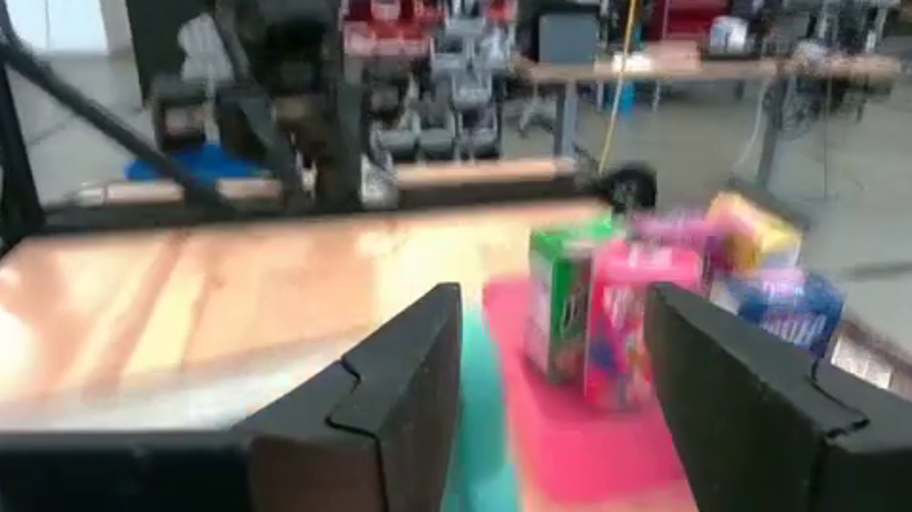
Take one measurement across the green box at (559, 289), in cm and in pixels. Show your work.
True span ≈ 11.6 cm
Endpoints: (539, 367), (577, 226)
Span in the image = √((577 − 539)² + (367 − 226)²) = 146 px
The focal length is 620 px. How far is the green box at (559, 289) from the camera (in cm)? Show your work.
Distance = focal length × true span / span in the image = 620 × 11.6 / 146 = 49.3 cm
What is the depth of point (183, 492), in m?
0.036
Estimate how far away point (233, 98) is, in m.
0.412
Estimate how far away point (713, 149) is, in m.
4.055
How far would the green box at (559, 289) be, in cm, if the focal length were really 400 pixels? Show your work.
Distance = focal length × true span / span in the image = 400 × 11.6 / 146 = 31.8 cm
